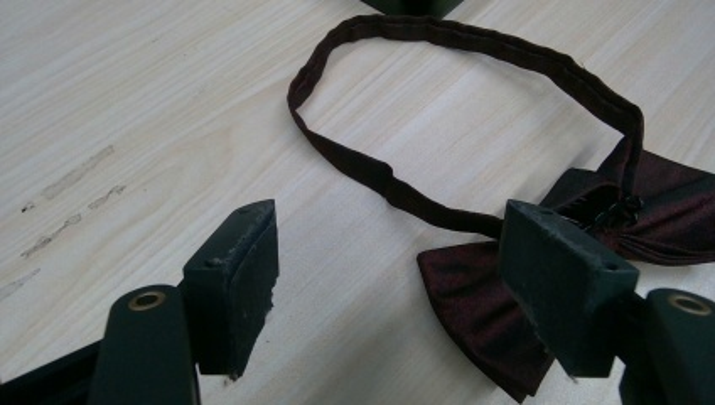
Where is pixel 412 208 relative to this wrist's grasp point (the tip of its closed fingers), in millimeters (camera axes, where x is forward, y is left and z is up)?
(42, -13, 4)

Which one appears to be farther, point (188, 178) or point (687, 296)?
point (188, 178)

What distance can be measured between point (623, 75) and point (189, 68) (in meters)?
0.232

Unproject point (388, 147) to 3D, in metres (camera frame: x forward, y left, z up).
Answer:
(0.174, -0.016, 0.026)

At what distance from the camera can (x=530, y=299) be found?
8.5 centimetres

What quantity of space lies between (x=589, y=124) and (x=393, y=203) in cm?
10.2

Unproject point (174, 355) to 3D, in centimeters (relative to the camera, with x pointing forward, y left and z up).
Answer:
(5.4, 2.7, -2.3)

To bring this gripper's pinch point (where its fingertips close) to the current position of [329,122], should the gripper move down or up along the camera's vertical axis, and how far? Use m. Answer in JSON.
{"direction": "up", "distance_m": 0.046}

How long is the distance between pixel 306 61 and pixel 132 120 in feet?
0.324

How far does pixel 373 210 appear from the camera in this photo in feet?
0.525

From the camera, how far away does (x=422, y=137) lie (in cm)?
17.5

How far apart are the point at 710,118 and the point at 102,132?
29.9 cm

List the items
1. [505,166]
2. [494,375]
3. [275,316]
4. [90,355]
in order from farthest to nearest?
1. [505,166]
2. [275,316]
3. [494,375]
4. [90,355]

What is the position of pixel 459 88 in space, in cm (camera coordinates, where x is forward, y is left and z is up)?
(18.7, -5.3, 5.8)

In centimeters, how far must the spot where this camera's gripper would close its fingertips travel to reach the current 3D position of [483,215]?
4.9

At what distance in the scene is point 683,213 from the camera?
0.433 feet

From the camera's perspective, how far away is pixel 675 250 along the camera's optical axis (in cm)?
12.6

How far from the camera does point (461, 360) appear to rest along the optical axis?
13.1 centimetres

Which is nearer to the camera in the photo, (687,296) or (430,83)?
(687,296)

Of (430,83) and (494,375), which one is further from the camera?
(430,83)

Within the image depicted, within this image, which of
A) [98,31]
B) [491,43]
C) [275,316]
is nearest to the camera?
[275,316]

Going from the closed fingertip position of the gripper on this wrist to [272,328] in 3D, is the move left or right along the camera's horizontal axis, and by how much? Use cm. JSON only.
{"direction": "left", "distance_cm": 4.3}

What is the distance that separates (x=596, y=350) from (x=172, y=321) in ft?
0.253

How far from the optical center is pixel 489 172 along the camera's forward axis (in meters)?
0.164

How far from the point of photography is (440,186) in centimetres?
16.3

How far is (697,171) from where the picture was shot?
141 millimetres

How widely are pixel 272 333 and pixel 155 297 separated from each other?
80mm
